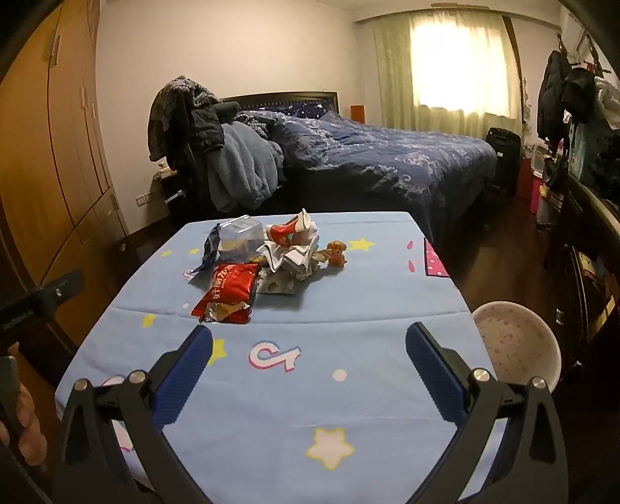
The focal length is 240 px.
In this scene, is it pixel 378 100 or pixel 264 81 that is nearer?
pixel 264 81

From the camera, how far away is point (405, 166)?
675mm

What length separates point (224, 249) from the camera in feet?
1.284

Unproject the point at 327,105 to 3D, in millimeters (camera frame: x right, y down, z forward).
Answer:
(193, -1805, 2403)

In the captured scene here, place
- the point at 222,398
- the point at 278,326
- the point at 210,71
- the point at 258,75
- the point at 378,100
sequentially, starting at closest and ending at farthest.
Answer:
the point at 222,398, the point at 278,326, the point at 210,71, the point at 258,75, the point at 378,100

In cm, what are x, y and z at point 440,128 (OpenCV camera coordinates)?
(173.2, -172.6, 250.5)

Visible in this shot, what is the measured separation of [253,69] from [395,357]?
2.831 m

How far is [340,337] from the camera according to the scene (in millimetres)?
249

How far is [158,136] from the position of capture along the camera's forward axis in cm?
81.9

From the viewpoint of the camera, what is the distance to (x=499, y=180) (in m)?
1.968

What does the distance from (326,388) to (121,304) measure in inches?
14.60

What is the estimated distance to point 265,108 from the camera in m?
2.039

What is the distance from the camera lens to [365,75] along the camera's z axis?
2.838m

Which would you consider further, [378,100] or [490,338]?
[378,100]

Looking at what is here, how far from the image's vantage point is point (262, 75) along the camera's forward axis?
2.026 meters

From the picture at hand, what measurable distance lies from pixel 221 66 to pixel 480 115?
3004 mm

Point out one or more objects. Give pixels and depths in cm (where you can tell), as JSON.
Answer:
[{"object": "red snack bag", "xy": [229, 291], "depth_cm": 29.2}, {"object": "bed", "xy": [388, 163], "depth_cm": 71.2}, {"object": "white speckled bin", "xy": [517, 345]}, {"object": "clear plastic box", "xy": [240, 235]}, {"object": "dog figurine", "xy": [336, 253], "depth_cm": 34.5}, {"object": "dark blue snack bag", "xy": [211, 248], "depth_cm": 37.9}]

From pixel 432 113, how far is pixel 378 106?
34.59 inches
